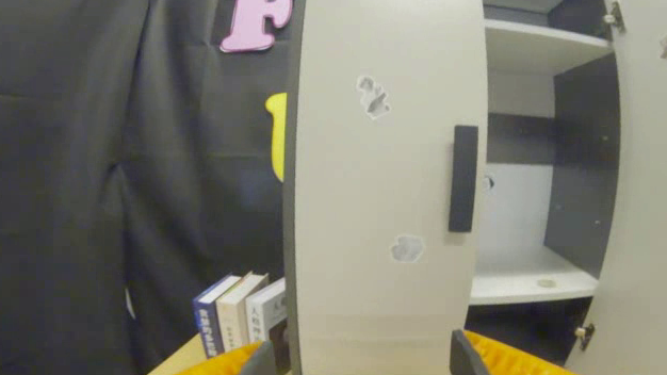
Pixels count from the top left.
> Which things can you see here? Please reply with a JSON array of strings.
["cabinet", "door handle", "shelves", "books", "dark curtain", "letter decorations", "hinges", "gripper fingers"]
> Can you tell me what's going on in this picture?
A gripper's view faces a pale cabinet with one door closed and another open onto mostly empty shelves, beside a dark cloth with letter decorations and a few upright books.
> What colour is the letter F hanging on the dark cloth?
Pink
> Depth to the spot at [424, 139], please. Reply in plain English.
As far as I can tell, the spot at [424, 139] is 43.8 centimetres from the camera.
